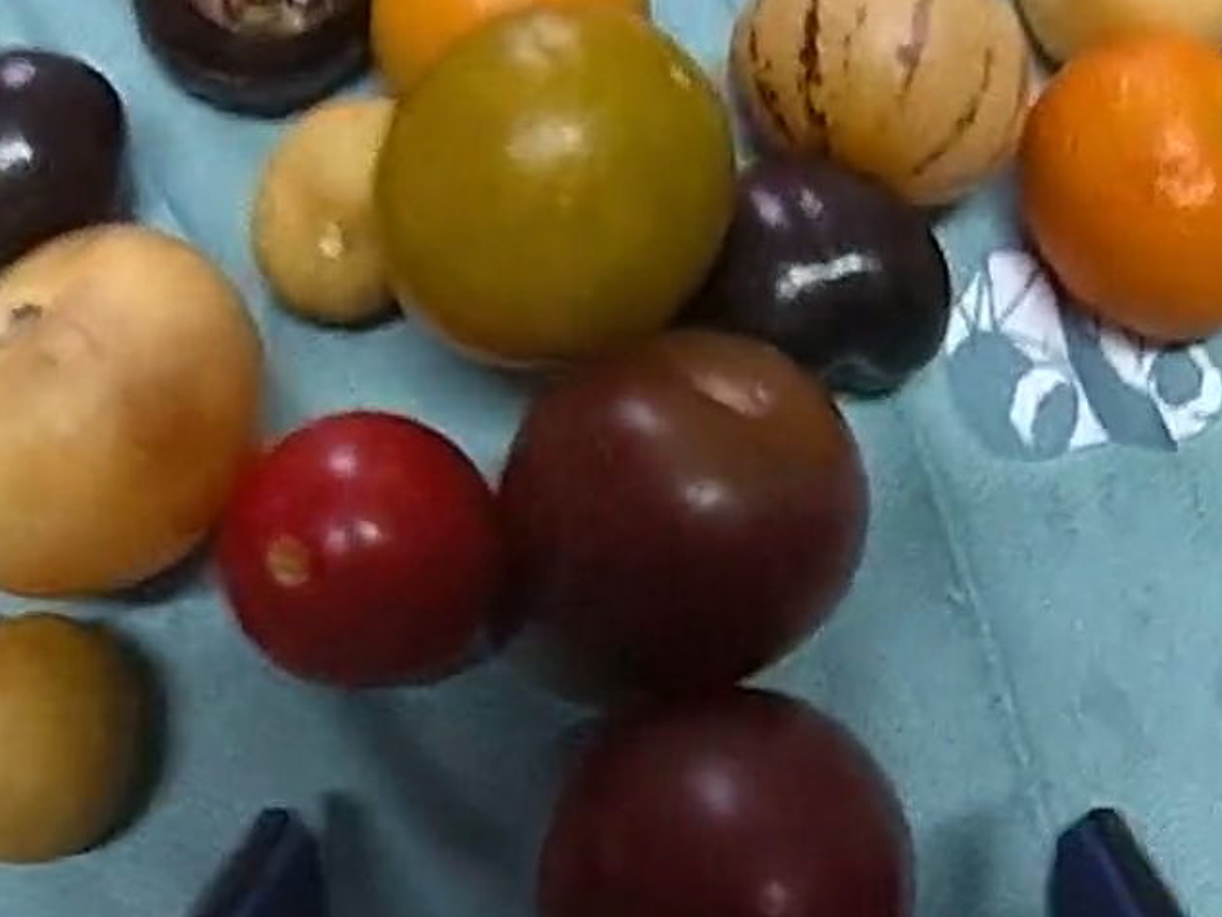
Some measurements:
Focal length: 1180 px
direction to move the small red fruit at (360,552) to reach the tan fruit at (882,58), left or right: right
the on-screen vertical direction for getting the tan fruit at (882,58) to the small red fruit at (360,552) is down
